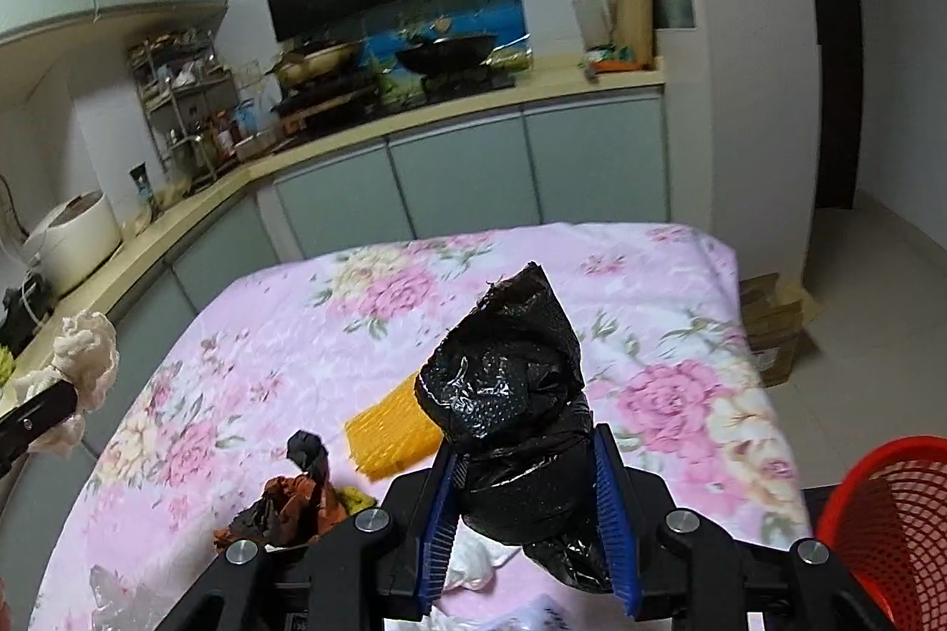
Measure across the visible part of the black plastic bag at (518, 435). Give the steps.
Actual size: about 3.4 cm
Opposite edges: (454, 447), (592, 423)
Apparent size = sqrt((592 - 454)^2 + (447 - 423)^2) = 140 px
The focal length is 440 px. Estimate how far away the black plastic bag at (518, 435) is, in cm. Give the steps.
Distance from the camera = focal length * actual size / apparent size = 440 * 3.4 / 140 = 10.7 cm
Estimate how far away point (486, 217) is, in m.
1.210
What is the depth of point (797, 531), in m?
0.191
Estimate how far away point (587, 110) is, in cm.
104.5
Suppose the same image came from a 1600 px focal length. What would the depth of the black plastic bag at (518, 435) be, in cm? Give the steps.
Distance from the camera = focal length * actual size / apparent size = 1600 * 3.4 / 140 = 38.9 cm
